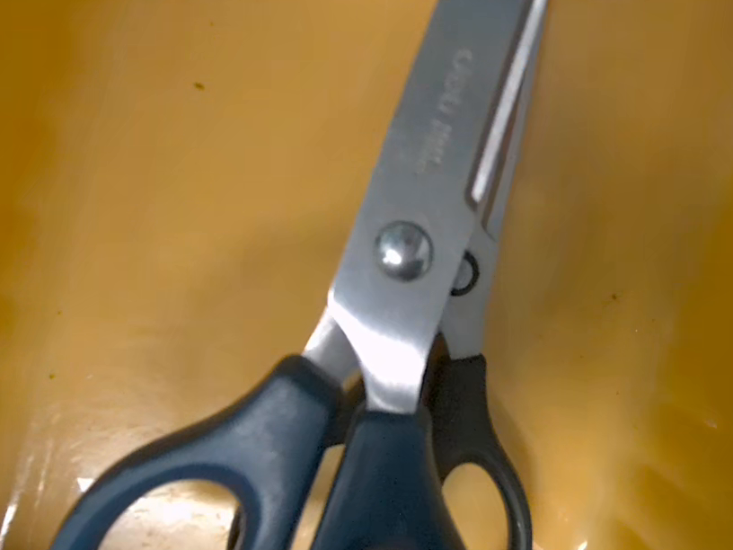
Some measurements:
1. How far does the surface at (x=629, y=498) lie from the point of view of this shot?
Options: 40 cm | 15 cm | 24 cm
15 cm
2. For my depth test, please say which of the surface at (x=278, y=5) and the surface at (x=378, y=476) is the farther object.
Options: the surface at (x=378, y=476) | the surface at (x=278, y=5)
the surface at (x=278, y=5)
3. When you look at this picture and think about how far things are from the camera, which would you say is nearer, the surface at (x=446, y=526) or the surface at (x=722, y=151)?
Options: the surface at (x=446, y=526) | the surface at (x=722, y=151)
the surface at (x=446, y=526)
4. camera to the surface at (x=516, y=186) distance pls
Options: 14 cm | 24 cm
14 cm
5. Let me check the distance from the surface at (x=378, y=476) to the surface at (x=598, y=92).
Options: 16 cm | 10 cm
10 cm
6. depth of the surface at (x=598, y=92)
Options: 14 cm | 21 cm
14 cm
